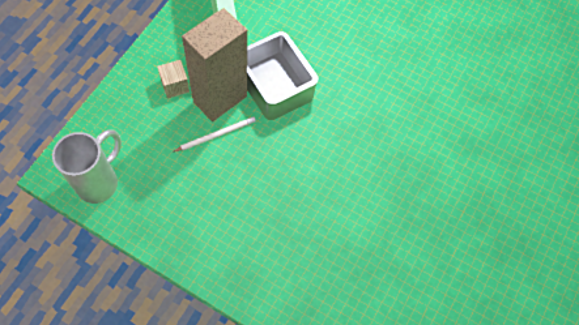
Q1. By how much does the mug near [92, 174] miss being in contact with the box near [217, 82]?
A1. 13.6 centimetres

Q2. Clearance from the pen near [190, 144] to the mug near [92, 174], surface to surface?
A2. 8.0 centimetres

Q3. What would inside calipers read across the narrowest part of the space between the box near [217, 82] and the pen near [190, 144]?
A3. 2.0 centimetres

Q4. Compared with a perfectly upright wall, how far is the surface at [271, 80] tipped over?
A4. 90 degrees

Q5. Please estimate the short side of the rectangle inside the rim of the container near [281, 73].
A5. 7.8 centimetres

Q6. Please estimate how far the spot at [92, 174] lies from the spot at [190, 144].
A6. 17.4 centimetres

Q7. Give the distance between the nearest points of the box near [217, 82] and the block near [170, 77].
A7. 1.9 centimetres

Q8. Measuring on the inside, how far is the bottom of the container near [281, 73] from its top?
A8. 4.6 centimetres

